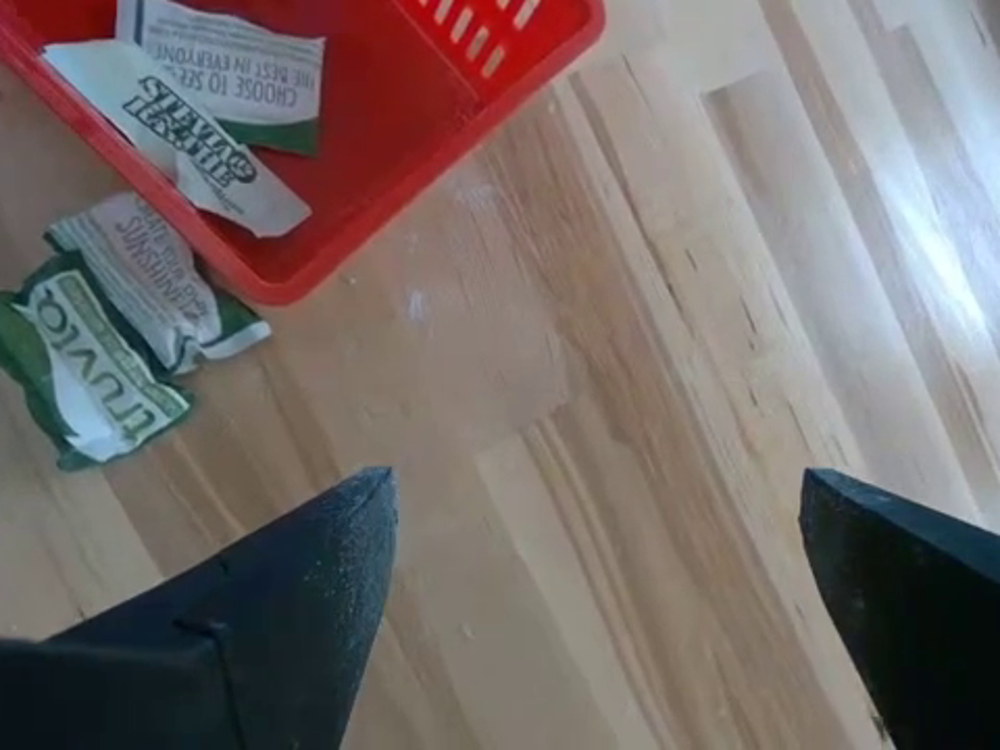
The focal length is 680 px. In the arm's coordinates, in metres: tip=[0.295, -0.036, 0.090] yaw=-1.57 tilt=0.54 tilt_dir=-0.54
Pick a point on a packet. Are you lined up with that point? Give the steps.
Packet: at (92, 342)
Where the gripper would land: (478, 468)
Error right in the picture: about -0.103 m
Error up in the picture: about 0.032 m
Picture right, in the arm's axes = (cos(yaw), sin(yaw)) = (cos(-1.57), sin(-1.57)) = (0.001, -1.000)
Picture up, in the arm's axes = (-sin(yaw), cos(yaw)) = (1.000, 0.001)
Move = error right * picture right + error up * picture up = -0.103 * (0.001, -1.000) + 0.032 * (1.000, 0.001) = (0.032, 0.103) m
New position = tip + move = (0.295, -0.036) + (0.032, 0.103) = (0.327, 0.067) m
Distance to move = sqrt(0.032^2 + 0.103^2) = 0.108 m
Lined up (within 0.02 m)? 0.108 >= 0.02, so no
